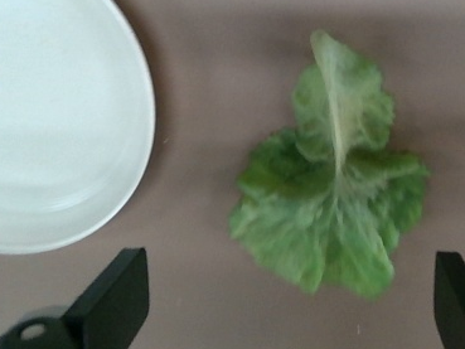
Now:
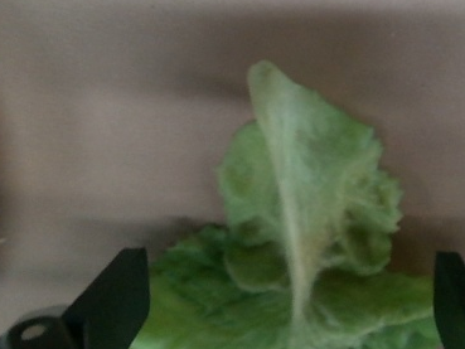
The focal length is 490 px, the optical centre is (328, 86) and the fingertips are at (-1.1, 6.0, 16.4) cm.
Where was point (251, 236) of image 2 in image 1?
[310, 130]
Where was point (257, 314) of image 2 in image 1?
[315, 177]
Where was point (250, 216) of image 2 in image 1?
[310, 118]
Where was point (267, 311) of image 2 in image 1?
[320, 176]
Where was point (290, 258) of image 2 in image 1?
[333, 138]
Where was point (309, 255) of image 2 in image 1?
[344, 135]
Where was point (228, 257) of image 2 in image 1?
[298, 143]
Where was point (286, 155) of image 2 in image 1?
[331, 78]
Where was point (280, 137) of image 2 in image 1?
[328, 69]
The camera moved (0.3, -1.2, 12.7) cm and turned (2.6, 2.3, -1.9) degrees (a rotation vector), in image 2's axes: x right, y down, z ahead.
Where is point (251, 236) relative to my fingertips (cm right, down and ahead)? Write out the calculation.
Same point in image 1: (310, 130)
Lens distortion: small
With the camera's turn undone = (310, 130) rotated by (-2.6, -2.3, 1.9) degrees = (288, 152)
Shift in y = 152 - 236 = -84 px
Pixels from centre = 152 - 86 = 66 px
Depth = (focal length * move down - pixels from centre * move ahead) / shift = (490 * (-1.2) - 66 * 12.7) / (-84) = (-588 - 838.2) / (-84) = -1426.2 / (-84) = 17.0 cm
Right of the camera = (x - centre x) * depth / focal length = (251 - 328) * 17.0 / 490 = -2.7 cm
Down from the camera = (y - centre y) * depth / focal length = (236 - 86) * 17.0 / 490 = 5.2 cm
Offset = (right, down, depth) - fingertips = (-2.7, 5.2, 17.0) - (-1.1, 6.0, 16.4) = (-1.6, -0.8, 0.6) cm
Is that point where the fingertips would close? maybe
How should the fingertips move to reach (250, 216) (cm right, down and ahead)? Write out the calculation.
Same point in image 1: (310, 118)
Lens distortion: small
With the camera's turn undone = (310, 118) rotated by (-2.6, -2.3, 1.9) degrees = (289, 140)
Shift in y = 140 - 216 = -76 px
Pixels from centre = 140 - 86 = 54 px
Depth = (focal length * move down - pixels from centre * move ahead) / shift = (490 * (-1.2) - 54 * 12.7) / (-76) = (-588 - 685.8) / (-76) = -1273.8 / (-76) = 16.8 cm
Right of the camera = (x - centre x) * depth / focal length = (250 - 328) * 16.8 / 490 = -2.7 cm
Down from the camera = (y - centre y) * depth / focal length = (216 - 86) * 16.8 / 490 = 4.5 cm
Offset = (right, down, depth) - fingertips = (-2.7, 4.5, 16.8) - (-1.1, 6.0, 16.4) = (-1.6, -1.5, 0.4) cm
Is that point where the fingertips would close? maybe
